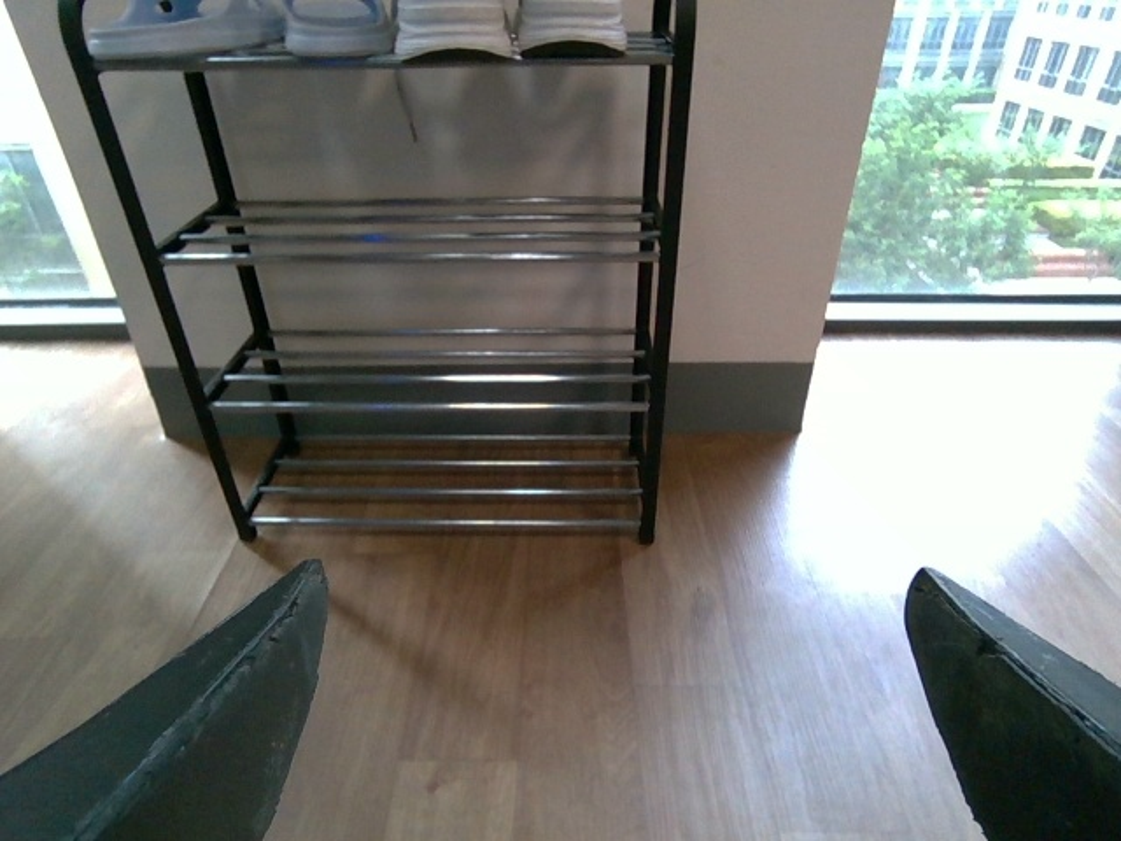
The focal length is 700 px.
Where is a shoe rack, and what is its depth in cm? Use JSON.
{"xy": [449, 463], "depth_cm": 89.9}
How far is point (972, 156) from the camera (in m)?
1.145
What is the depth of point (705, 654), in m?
0.701
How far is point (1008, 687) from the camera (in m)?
0.078
